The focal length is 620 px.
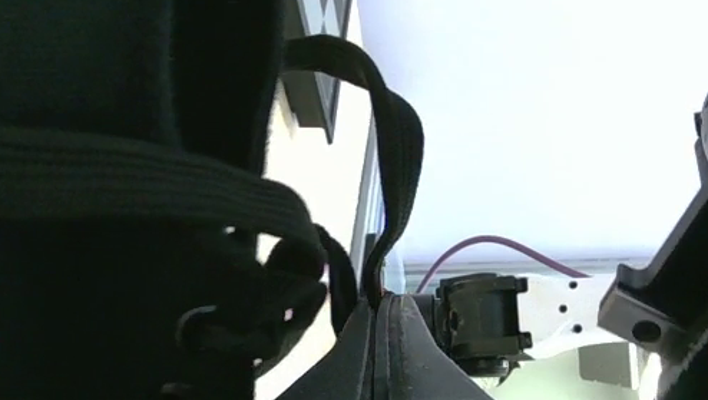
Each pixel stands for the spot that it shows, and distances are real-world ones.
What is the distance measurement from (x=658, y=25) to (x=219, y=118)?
0.695 m

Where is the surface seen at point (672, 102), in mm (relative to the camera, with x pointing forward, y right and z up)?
(739, 390, 119)

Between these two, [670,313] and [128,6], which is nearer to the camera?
[128,6]

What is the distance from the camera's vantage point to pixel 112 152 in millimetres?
91

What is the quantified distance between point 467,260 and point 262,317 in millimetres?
855

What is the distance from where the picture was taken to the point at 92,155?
89mm

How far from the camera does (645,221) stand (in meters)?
0.866

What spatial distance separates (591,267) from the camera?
0.928 metres

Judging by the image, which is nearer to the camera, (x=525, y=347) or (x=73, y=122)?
(x=73, y=122)

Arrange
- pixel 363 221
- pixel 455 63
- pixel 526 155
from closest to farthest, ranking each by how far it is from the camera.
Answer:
pixel 363 221 < pixel 455 63 < pixel 526 155

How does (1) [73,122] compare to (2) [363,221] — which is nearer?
(1) [73,122]

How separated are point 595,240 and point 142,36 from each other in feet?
2.929

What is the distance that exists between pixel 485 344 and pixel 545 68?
0.374 m

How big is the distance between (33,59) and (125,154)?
17mm

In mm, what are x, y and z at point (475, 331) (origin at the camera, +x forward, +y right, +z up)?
(517, 103, -112)

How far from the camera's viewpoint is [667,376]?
13.2 cm

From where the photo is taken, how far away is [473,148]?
32.22 inches

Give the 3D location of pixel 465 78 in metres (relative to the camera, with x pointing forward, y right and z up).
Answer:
(0.750, 0.135, 0.147)

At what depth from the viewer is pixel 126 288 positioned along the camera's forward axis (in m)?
0.107

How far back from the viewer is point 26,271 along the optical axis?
94 mm

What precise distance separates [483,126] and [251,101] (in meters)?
0.705

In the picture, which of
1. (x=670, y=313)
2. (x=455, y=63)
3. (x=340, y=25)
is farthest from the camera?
(x=455, y=63)

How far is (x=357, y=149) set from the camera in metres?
0.597
